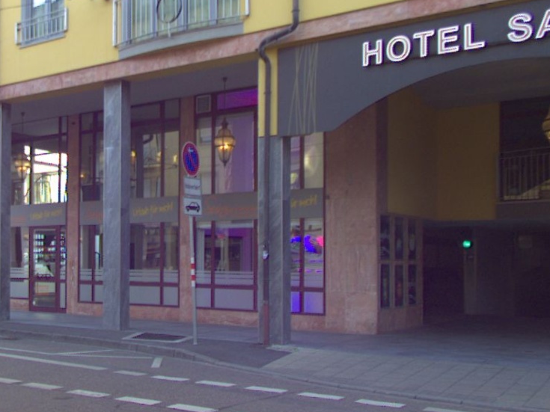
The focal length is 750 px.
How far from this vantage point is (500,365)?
1088cm

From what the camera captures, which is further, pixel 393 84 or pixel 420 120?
pixel 420 120

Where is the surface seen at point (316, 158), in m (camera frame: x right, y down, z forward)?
(0.79, -0.93, 15.94)

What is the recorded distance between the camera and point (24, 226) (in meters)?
20.3

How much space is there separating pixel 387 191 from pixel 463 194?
3.51 metres

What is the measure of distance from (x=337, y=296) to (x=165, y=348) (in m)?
4.22

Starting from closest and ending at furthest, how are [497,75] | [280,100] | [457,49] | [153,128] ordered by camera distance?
1. [457,49]
2. [280,100]
3. [497,75]
4. [153,128]

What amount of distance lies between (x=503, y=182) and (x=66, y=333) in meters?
10.4

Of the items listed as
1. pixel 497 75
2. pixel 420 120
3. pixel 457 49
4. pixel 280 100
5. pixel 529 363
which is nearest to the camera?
pixel 529 363

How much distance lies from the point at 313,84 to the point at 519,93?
680cm

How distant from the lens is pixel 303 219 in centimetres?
1587

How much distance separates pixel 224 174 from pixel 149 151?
7.07 m

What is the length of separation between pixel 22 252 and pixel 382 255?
36.6 ft

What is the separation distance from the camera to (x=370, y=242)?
49.9 ft

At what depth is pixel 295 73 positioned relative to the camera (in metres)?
12.9

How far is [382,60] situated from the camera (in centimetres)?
1235

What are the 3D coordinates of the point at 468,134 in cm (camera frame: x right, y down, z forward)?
(426, -158, 1869)

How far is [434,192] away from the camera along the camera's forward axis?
18662mm

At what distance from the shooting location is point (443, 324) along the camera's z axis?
56.8ft

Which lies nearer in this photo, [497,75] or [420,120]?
[497,75]

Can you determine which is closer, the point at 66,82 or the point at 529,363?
the point at 529,363

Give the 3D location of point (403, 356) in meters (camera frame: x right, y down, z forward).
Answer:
(1.83, 2.18, 11.78)

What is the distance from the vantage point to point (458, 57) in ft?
38.8
